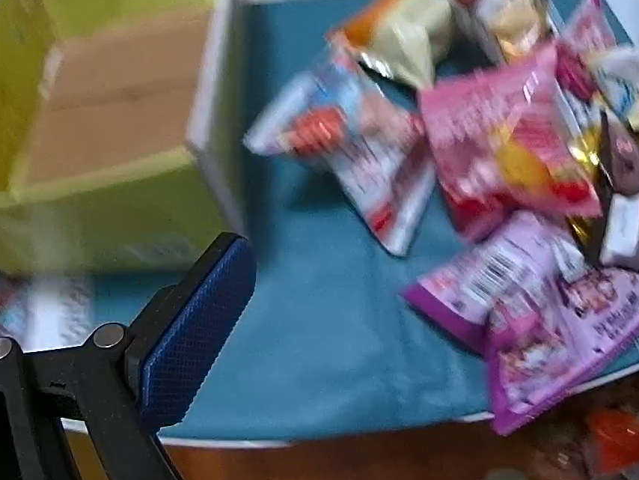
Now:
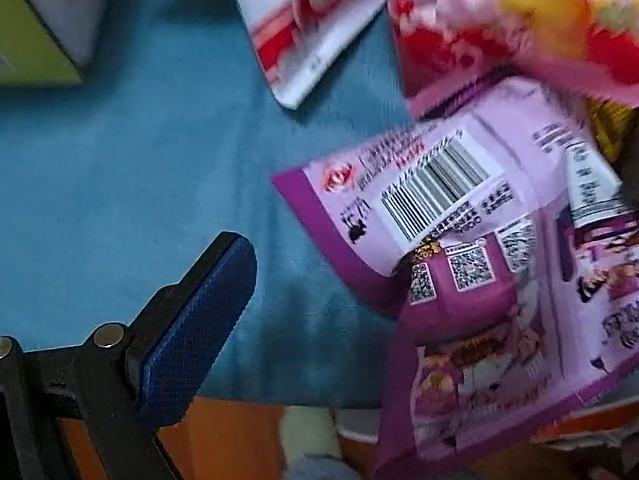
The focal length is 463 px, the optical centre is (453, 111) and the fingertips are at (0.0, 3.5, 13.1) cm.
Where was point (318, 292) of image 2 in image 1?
[438, 352]
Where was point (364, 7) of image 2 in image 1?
[422, 185]
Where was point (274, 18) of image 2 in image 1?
[383, 207]
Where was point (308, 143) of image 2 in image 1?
[409, 271]
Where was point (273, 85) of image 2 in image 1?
[383, 242]
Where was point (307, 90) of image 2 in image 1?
[407, 242]
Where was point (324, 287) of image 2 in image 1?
[441, 348]
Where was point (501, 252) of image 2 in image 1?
[531, 297]
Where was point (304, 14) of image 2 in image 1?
[396, 200]
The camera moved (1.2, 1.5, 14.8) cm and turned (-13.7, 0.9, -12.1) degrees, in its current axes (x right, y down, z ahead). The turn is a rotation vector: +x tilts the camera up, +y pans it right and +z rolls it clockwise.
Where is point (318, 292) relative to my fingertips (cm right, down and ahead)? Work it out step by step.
Same point in image 1: (438, 352)
Lens distortion: large, but it has little effect on this depth
With the camera's turn undone = (438, 352) rotated by (13.7, -0.9, 12.1) degrees = (397, 217)
Disparity in x = 397 - 318 = 79 px
Pixels from centre = 397 - 453 = -56 px
Depth = (focal length * move right - pixels from centre * move ahead) / disparity = (463 * 1.2 - (-56) * 14.8) / 79 = (555.6 - (-828.8)) / 79 = 1384.4 / 79 = 17.5 cm
Right of the camera ≈ -5.6 cm
Down from the camera ≈ 7.5 cm
Offset = (right, down, depth) - fingertips = (-5.6, 7.5, 17.5) - (0.0, 3.5, 13.1) = (-5.6, 4.0, 4.4) cm
Between the fingers? no
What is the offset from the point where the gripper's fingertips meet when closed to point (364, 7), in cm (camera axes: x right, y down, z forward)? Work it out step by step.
Same point in image 1: (422, 185)
Lens distortion: too large to triangulate
Depth by eye ≈ 20.6 cm
Right of the camera ≈ -4.1 cm
Down from the camera ≈ -4.8 cm
Offset = (right, down, depth) - fingertips = (-4.1, -4.8, 20.6) - (0.0, 3.5, 13.1) = (-4.1, -8.3, 7.5) cm
Between the fingers? no
